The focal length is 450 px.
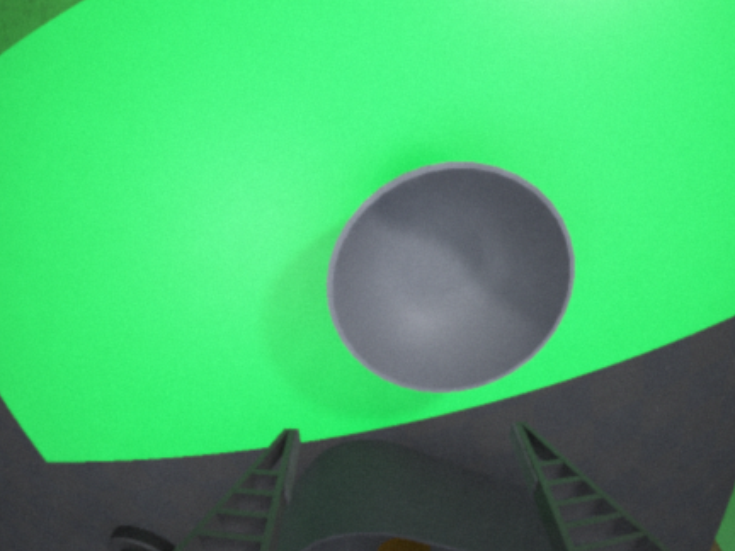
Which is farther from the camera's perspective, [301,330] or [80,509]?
[80,509]

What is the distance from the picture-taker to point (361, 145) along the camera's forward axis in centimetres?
24.3

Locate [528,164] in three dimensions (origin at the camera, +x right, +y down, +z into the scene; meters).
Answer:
(0.094, -0.064, 0.247)

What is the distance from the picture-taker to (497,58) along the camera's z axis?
0.223 m

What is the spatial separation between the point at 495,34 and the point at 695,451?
17.39 inches

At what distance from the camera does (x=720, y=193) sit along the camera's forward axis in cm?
25.2

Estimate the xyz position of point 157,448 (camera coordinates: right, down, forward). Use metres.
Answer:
(-0.180, 0.151, 0.341)

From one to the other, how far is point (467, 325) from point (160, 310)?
0.664ft

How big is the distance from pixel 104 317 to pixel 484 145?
0.923ft

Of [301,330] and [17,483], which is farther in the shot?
[17,483]

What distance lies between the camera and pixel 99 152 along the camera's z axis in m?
0.242

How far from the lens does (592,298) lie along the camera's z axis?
28.3 centimetres

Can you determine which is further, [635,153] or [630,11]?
[635,153]

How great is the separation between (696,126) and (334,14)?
243mm

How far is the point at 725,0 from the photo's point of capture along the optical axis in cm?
19.6

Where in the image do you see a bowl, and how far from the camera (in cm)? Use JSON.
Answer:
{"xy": [450, 276], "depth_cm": 27.1}

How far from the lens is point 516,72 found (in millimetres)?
226

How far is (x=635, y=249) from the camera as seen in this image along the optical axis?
0.882ft
